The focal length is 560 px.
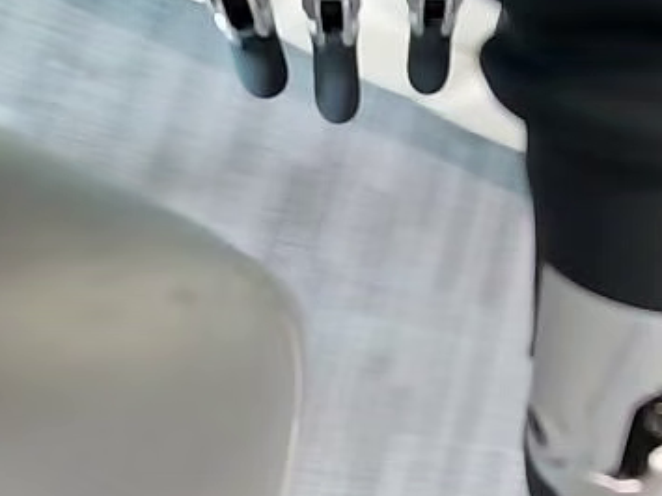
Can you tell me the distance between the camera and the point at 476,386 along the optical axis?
0.761 metres

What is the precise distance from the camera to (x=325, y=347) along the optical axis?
677mm

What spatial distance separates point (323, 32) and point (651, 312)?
0.126 meters

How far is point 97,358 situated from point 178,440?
4.3 cm

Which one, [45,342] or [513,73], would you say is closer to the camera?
[513,73]

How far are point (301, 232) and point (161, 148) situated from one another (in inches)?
6.81

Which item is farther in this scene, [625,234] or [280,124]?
[280,124]

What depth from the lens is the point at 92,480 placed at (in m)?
0.206

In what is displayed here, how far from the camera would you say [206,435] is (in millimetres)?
228

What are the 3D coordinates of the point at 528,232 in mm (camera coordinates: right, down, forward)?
(287, -24, 795)

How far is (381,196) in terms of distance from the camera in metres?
0.703

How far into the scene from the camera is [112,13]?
57.7 cm

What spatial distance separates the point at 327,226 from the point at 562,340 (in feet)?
1.981

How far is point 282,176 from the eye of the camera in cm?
65.1

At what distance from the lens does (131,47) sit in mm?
586

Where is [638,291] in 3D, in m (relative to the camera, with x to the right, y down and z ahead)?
(0.037, 0.005, 0.065)

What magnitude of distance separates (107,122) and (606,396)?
582 millimetres

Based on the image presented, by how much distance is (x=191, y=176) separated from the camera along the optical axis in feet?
1.999

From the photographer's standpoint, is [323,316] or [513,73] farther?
[323,316]

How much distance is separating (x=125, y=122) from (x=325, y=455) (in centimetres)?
42.4

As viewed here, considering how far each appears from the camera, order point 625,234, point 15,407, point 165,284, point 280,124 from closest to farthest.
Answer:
1. point 625,234
2. point 15,407
3. point 165,284
4. point 280,124

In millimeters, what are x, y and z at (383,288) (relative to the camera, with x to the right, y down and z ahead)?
(67, 48, 706)

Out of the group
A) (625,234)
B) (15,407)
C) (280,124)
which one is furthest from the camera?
(280,124)
